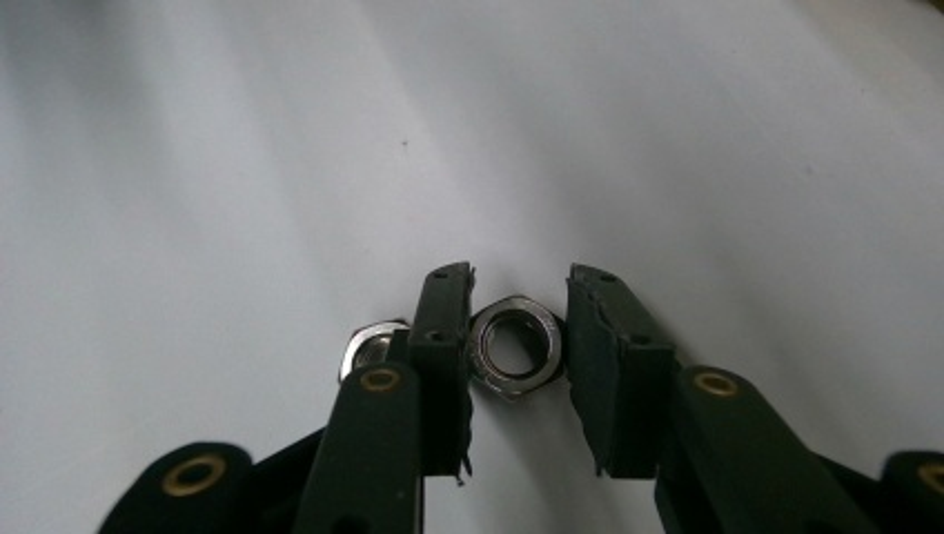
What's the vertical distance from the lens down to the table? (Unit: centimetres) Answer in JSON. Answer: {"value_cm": 11.7}
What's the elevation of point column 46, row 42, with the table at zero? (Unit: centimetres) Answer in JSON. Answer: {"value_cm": 0.0}
